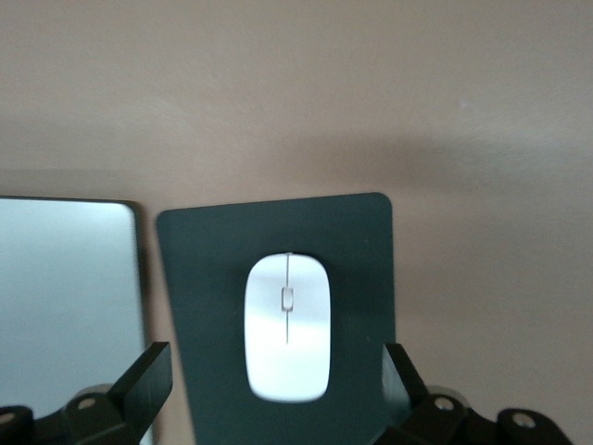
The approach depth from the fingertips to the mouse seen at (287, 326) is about 3 in.
